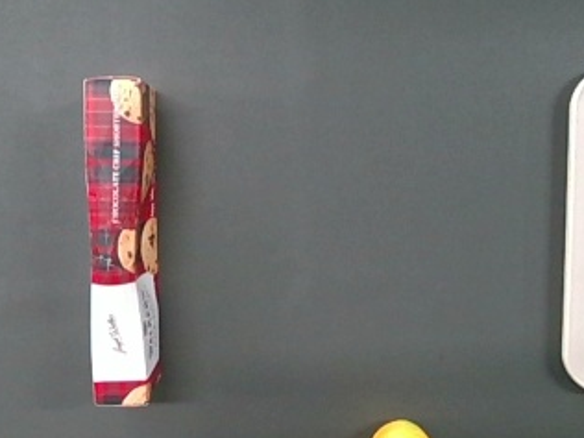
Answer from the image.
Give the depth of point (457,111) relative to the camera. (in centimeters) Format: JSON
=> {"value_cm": 61}
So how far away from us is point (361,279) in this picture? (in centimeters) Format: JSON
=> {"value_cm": 60}
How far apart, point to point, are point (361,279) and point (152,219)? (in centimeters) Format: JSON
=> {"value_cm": 18}
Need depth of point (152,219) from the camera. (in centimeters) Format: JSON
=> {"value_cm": 57}
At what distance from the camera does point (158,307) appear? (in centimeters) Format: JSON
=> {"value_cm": 57}
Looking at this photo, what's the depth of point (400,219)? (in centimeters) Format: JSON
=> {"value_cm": 61}
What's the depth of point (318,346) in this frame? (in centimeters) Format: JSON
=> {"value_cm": 60}
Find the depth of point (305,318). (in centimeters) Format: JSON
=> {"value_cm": 60}
